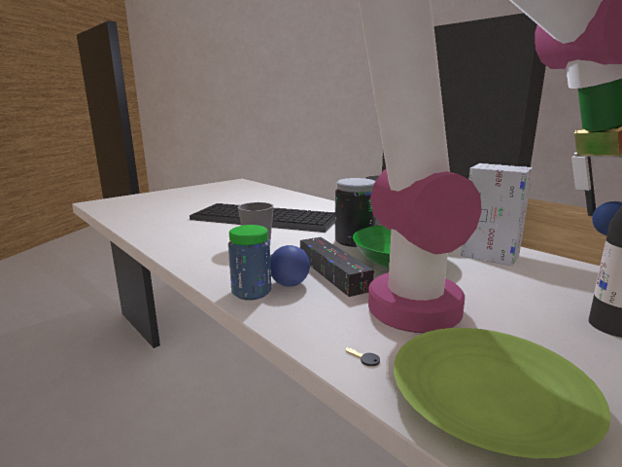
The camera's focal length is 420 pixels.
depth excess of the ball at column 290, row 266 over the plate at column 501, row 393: 0.217 m.
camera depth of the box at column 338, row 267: 0.656 m.
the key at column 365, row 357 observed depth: 0.484 m.
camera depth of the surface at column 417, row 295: 0.550 m.
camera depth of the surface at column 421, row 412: 0.377 m.
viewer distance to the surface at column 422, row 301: 0.549 m.
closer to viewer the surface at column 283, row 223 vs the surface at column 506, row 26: The surface at column 283, row 223.
